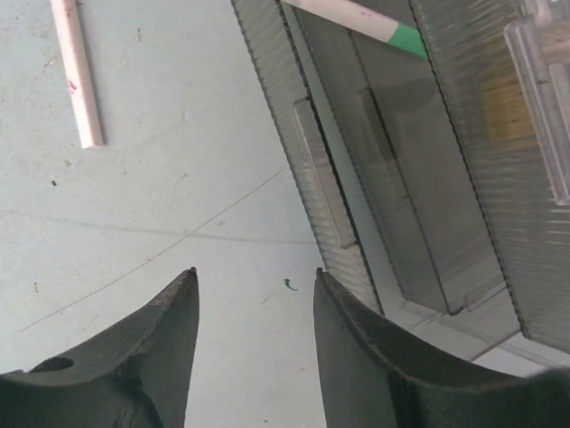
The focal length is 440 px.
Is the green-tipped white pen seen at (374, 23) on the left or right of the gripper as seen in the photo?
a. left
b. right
b
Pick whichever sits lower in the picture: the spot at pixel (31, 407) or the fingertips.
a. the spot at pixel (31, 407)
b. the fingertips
a
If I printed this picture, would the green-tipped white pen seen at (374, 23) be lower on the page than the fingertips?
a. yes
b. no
b
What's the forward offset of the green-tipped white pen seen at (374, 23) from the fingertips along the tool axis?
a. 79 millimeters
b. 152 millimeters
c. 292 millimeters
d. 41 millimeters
b
